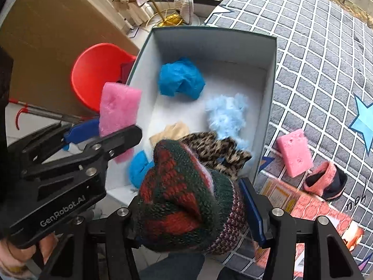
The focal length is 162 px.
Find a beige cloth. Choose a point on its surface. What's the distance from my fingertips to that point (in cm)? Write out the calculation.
Where the fingertips would meet: at (202, 183), depth ~ 12.9 cm
Beige cloth: at (173, 131), depth ~ 24.8 cm
Ahead = object depth - fingertip depth = 24.8 - 12.9 = 11.9 cm
Right of the fingertips ~ -4.4 cm
Down from the fingertips ~ -4.8 cm
Total distance = sqrt(ahead**2 + right**2 + down**2) = sqrt(11.9**2 + (-4.4)**2 + (-4.8)**2) = 13.6 cm
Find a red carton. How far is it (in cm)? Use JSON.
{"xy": [312, 208], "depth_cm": 10.3}
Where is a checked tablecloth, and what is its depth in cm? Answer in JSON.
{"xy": [330, 64], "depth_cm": 23.3}
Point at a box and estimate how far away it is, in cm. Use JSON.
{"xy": [272, 77], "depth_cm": 17.7}
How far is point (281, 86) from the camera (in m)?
0.258
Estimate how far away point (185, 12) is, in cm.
74.4
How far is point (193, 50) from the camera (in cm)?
26.6
